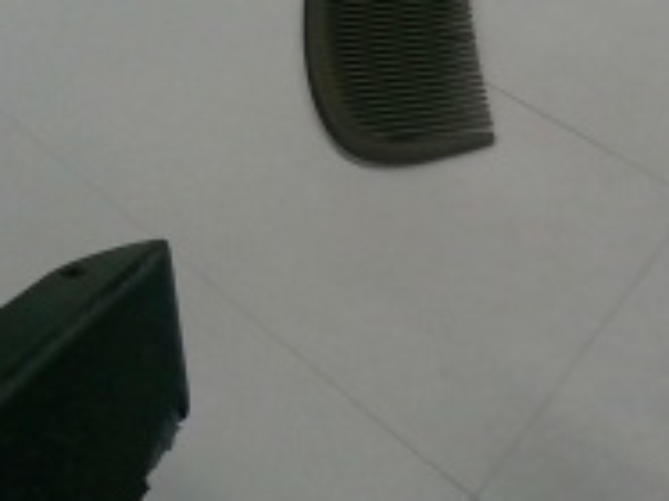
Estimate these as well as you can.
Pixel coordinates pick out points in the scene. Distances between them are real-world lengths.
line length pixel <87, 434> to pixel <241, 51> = 194 millimetres
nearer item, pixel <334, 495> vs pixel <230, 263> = pixel <334, 495>
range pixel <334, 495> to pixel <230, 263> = 71 millimetres
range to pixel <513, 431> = 180 millimetres
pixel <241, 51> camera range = 255 millimetres
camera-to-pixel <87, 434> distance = 78 millimetres
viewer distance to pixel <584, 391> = 178 millimetres
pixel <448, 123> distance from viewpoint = 218 millimetres
